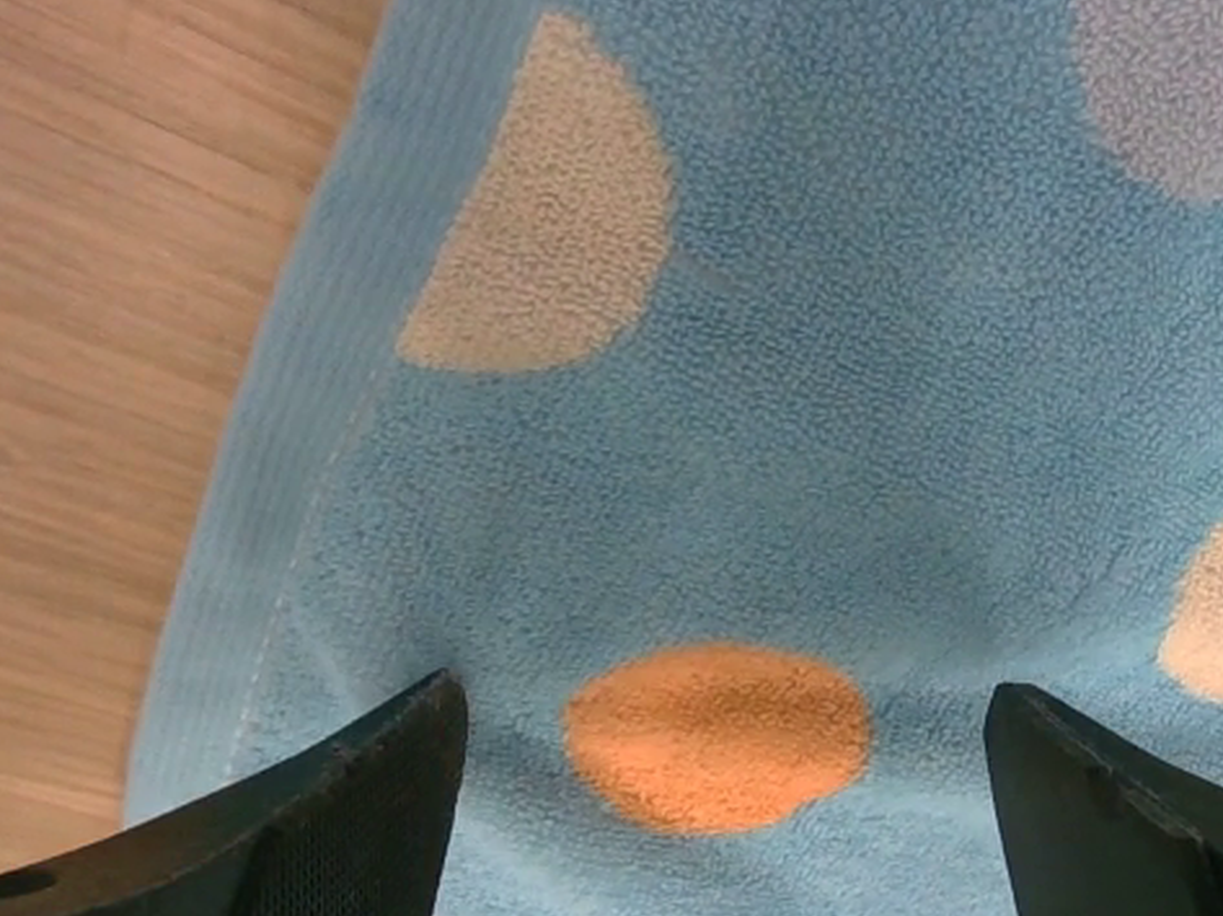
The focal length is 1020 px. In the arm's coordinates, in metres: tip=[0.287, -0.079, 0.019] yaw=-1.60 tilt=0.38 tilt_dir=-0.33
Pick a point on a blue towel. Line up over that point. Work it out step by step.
Blue towel: at (787, 353)
Where the gripper would land: (727, 665)
Error right in the picture ≈ 0.008 m
Error up in the picture ≈ 0.050 m
Picture right, in the arm's axes = (cos(yaw), sin(yaw)) = (cos(-1.60), sin(-1.60)) = (-0.029, -1.000)
Picture up, in the arm's axes = (-sin(yaw), cos(yaw)) = (1.000, -0.029)
Move = error right * picture right + error up * picture up = 0.008 * (-0.029, -1.000) + 0.050 * (1.000, -0.029) = (0.050, -0.009) m
Target = tip + move = (0.287, -0.079) + (0.050, -0.009) = (0.337, -0.088) m
Length of the move = sqrt(0.050^2 + (-0.009)^2) = 0.051 m
Lined up before moving (within 0.02 m)? 0.051 >= 0.02, so no
